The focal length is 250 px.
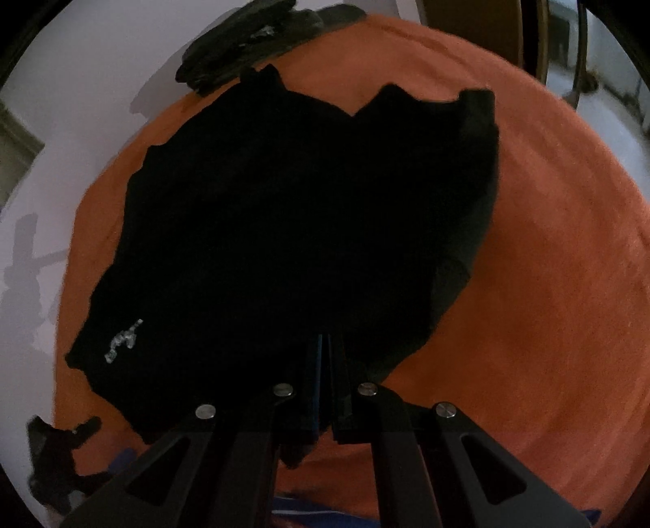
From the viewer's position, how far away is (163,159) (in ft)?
1.35

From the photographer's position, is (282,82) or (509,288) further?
(282,82)

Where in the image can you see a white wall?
[81,81]

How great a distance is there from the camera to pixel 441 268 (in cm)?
16.5

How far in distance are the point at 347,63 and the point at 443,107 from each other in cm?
25.8

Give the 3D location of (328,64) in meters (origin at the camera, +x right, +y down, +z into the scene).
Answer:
(0.009, -0.401, 0.355)

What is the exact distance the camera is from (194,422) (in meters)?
0.06

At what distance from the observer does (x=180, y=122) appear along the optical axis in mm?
515

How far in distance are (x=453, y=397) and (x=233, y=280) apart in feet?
0.69

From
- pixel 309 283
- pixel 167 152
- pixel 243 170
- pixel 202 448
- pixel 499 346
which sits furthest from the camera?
pixel 167 152

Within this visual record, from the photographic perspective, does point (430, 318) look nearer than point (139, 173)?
Yes

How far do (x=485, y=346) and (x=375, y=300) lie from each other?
0.285 feet

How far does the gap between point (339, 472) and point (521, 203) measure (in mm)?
262

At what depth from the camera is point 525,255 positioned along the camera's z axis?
0.15 meters

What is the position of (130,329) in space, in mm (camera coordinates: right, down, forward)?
(-266, 76, 263)

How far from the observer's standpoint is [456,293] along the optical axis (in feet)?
0.53

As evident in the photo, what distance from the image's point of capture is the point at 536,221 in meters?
0.15

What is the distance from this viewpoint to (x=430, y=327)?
159mm
